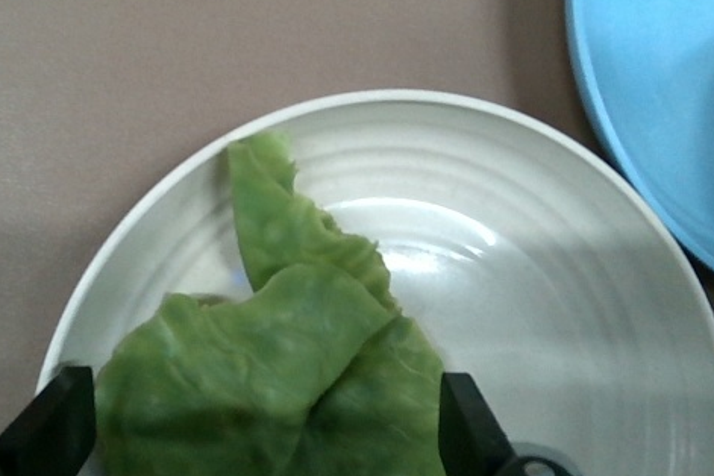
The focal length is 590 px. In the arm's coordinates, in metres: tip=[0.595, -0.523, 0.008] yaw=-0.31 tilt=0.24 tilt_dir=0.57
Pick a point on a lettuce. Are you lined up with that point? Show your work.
Lettuce: pixel (270, 414)
Spot straight below the gripper: (268, 400)
Gap right in the picture ≈ 0.001 m
Gap up in the picture ≈ -0.002 m
Picture right, in the arm's axes = (cos(yaw), sin(yaw)) = (cos(-0.31), sin(-0.31)) = (0.952, -0.305)
Picture up, in the arm's axes = (-sin(yaw), cos(yaw)) = (0.305, 0.952)
Move = gap right · picture right + gap up · picture up = 0.001 · (0.952, -0.305) + (-0.002) · (0.305, 0.952) = (0.000, -0.002) m
Goal = tip + move = (0.595, -0.523) + (0.000, -0.002) = (0.595, -0.525) m
Distance to move = √(0.000² + (-0.002)²) = 0.002 m
Lined up (within 0.02 m)? 0.002 < 0.02, so yes
